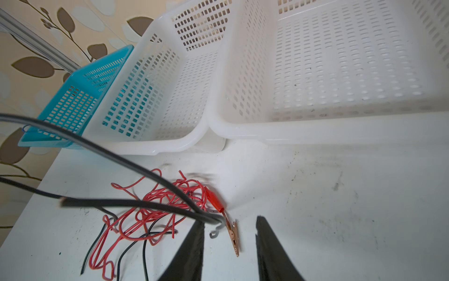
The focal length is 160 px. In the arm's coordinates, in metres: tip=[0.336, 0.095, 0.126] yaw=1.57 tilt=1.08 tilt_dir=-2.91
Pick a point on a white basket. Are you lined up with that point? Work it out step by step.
White basket: at (331, 71)
Where the gripper would land if lowered straight down: (267, 234)
Error right in the image ≈ 0.126 m
Error up in the image ≈ 0.194 m
Image right, in the arm's axes = (cos(yaw), sin(yaw)) = (cos(1.57), sin(1.57)) = (0.001, 1.000)
Image up, in the arm's axes = (-sin(yaw), cos(yaw)) = (-1.000, 0.001)
Move = error right × image right + error up × image up = 0.126 × (0.001, 1.000) + 0.194 × (-1.000, 0.001) = (-0.194, 0.126) m
Target = tip + move = (0.336, 0.095) + (-0.194, 0.126) = (0.142, 0.221) m
Length of the move = √((-0.194)² + 0.126²) = 0.231 m
Lined up (within 0.02 m)? 0.231 ≥ 0.02, so no
